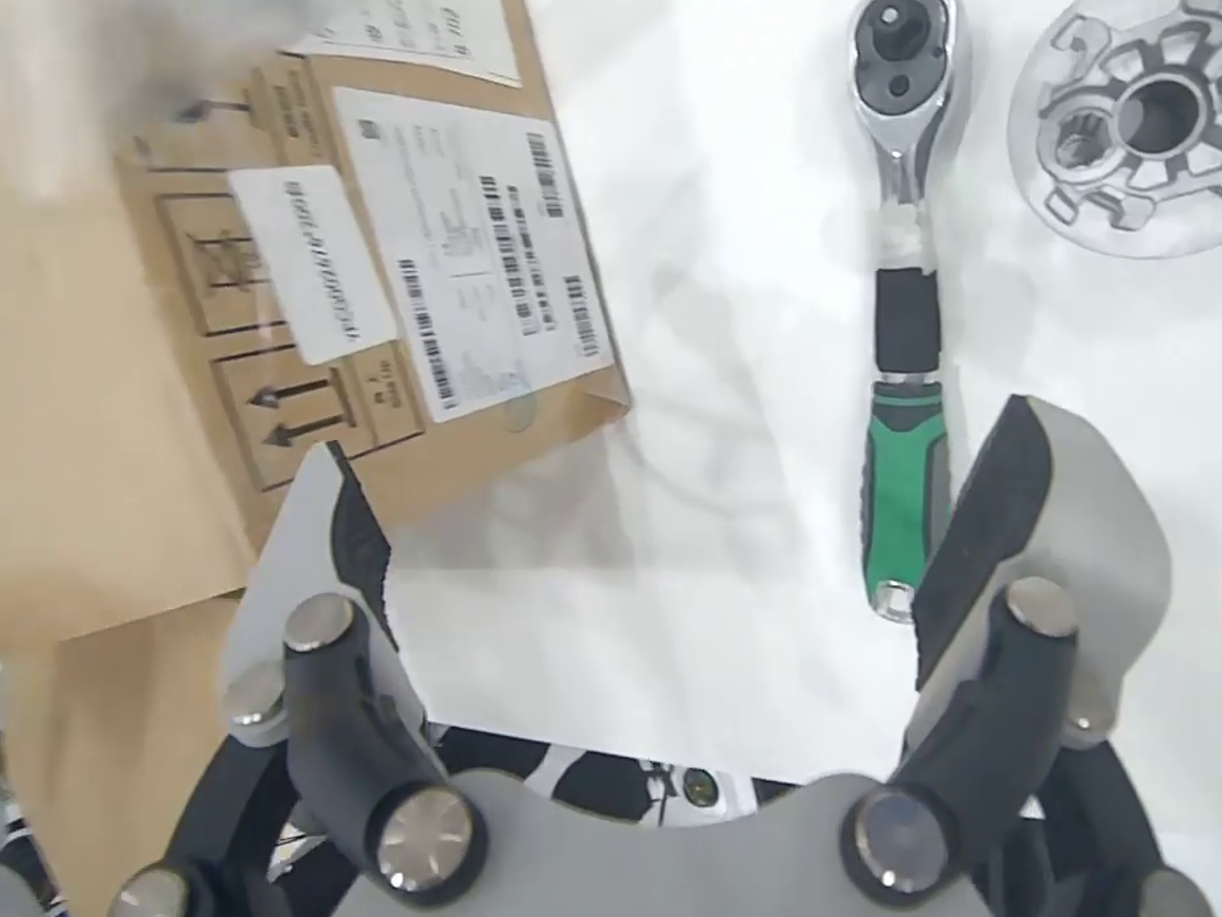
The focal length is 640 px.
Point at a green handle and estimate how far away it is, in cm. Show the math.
Location: (904, 490)
Edges: (905, 383), (905, 586)
Size in pixels = 586 − 383 = 203 px
Real size ≈ 6.9 cm
Depth = focal length × real size ÷ size in pixels = 640 × 6.9 ÷ 203 = 21.8 cm
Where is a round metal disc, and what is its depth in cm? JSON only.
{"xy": [1173, 107], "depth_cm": 12.2}
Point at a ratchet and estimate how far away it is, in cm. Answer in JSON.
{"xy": [909, 54], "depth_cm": 17.3}
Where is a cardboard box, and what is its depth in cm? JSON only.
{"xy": [106, 383], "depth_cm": 13.8}
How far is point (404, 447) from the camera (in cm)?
18.4
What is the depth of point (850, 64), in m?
0.181
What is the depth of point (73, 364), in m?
0.137
